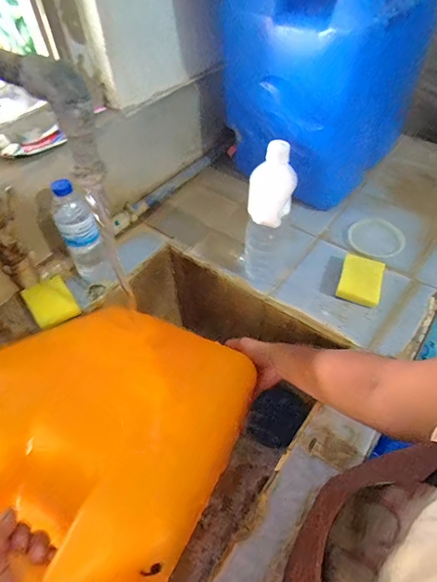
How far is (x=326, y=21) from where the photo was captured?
0.63 meters

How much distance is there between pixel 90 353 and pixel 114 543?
25.1cm

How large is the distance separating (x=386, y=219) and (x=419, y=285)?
15.9cm

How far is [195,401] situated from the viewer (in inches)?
18.72

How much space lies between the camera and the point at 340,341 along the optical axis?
61.7 cm

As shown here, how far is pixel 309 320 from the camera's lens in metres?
0.65

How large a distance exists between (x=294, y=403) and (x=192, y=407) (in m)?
0.37

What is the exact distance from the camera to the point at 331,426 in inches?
20.64

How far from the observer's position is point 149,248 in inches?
31.42

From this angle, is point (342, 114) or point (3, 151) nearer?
point (3, 151)

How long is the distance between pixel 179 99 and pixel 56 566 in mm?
844

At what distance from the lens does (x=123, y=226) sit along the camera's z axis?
78.7cm

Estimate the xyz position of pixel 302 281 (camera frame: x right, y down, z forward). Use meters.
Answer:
(0.159, -0.018, 0.689)

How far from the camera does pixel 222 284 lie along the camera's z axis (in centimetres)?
74.1

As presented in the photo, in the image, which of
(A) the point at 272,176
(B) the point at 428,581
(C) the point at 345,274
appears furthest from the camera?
(C) the point at 345,274

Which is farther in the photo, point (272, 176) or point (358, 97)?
point (358, 97)

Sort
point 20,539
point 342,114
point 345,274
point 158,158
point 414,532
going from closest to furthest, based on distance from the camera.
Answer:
point 414,532, point 20,539, point 345,274, point 342,114, point 158,158

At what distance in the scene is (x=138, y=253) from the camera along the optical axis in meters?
0.80

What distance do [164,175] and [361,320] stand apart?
1.798 feet

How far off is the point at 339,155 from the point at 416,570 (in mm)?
806

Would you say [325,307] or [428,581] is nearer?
[428,581]

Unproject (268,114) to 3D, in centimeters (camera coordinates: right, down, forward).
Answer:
(10.1, -35.7, 73.6)

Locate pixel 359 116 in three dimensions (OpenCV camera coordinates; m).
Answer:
(0.280, -0.347, 0.723)
